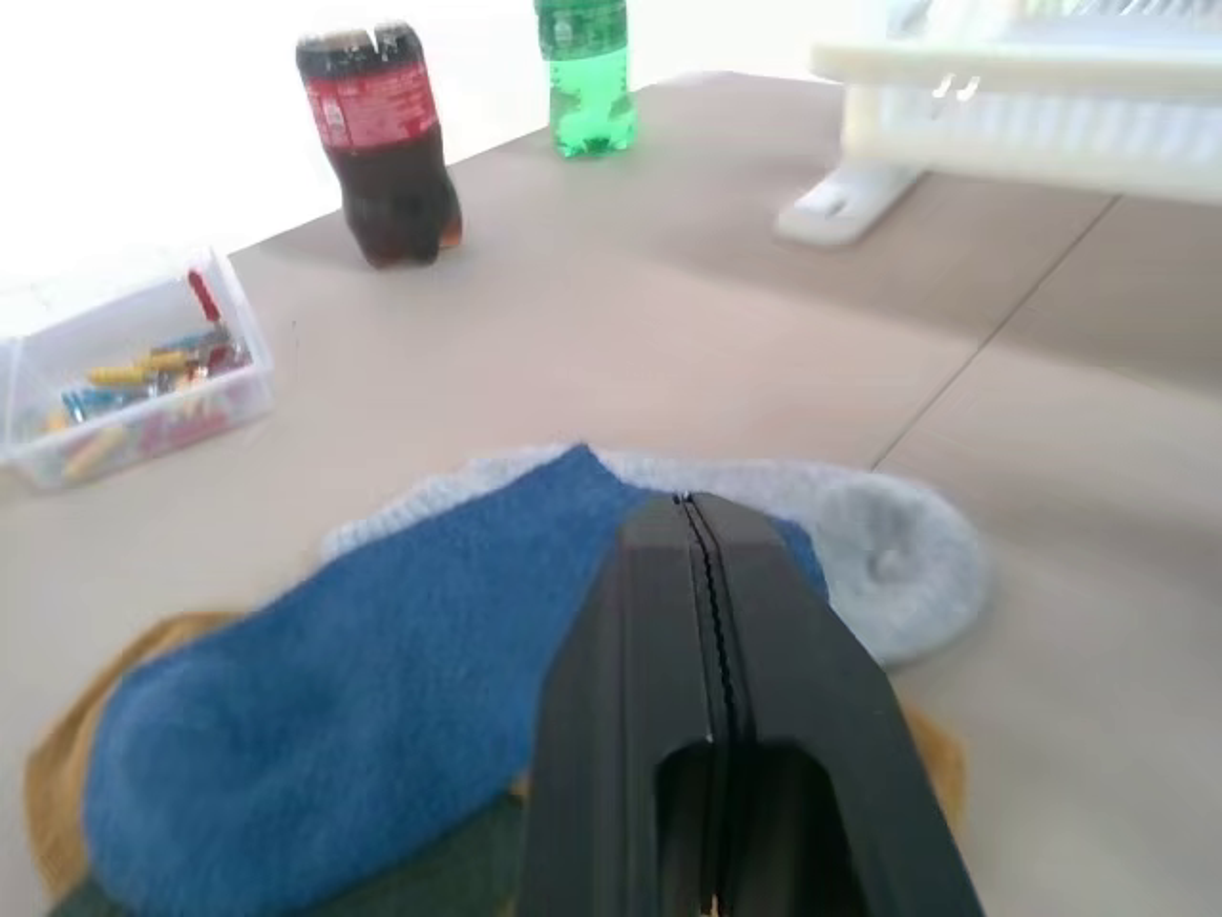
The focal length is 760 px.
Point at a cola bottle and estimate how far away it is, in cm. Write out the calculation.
Pixel: (380, 142)
Edges: (329, 159), (440, 132)
Span in the image = sqrt((440 - 329)^2 + (159 - 132)^2) = 114 px
Actual span: about 5.9 cm
Distance from the camera = focal length * actual span / span in the image = 760 * 5.9 / 114 = 39.3 cm
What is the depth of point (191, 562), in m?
0.251
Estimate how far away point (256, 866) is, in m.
0.146
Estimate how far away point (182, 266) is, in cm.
39.3
